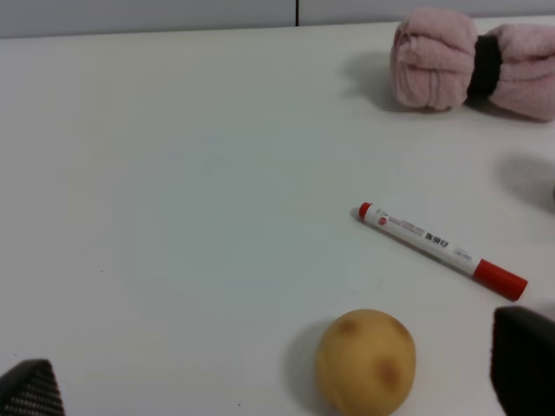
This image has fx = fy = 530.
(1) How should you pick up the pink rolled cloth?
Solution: Squeeze it gently around its middle
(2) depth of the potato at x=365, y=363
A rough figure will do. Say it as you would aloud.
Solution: thirty-three centimetres
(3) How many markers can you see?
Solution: One marker
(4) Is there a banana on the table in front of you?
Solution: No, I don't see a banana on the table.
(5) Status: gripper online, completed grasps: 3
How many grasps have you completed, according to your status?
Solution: My status says I have completed 3 grasps.
